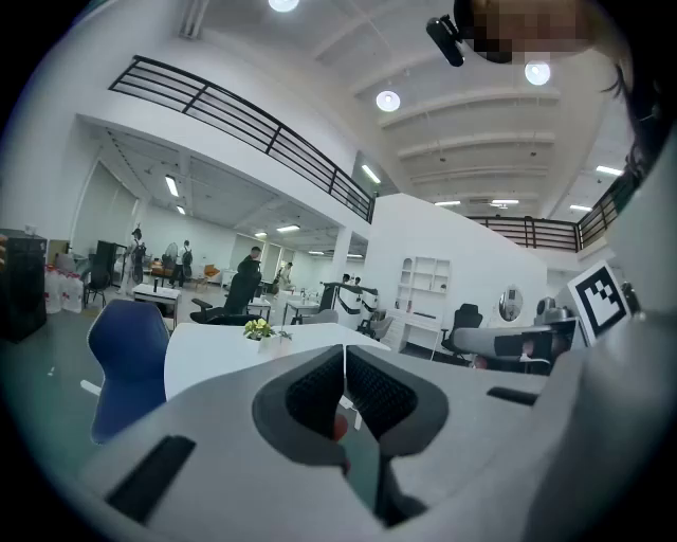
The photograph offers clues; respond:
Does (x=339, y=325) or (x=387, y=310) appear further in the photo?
(x=387, y=310)

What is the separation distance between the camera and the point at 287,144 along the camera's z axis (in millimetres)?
2405

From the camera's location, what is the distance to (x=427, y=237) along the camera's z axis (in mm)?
3102

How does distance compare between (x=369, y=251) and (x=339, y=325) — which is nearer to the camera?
(x=339, y=325)

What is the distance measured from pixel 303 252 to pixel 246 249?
6.879 feet

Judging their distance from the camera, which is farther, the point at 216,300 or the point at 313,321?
the point at 216,300

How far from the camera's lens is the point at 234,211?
13.101 ft

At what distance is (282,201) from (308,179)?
2.258 ft

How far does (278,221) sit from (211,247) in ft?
9.65

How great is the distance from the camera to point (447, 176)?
4988 mm

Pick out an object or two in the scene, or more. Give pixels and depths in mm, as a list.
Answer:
- flowers (258, 328): 602 mm

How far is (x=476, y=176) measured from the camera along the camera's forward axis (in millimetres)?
4442

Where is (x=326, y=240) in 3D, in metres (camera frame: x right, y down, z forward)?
(-0.481, -0.949, 5.277)

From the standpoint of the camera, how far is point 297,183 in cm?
249.9

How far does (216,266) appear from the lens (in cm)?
503.5

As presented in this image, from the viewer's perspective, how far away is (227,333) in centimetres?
68.2

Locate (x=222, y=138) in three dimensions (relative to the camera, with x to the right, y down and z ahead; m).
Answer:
(-1.613, -1.793, 1.506)

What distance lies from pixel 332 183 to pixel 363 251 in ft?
9.70
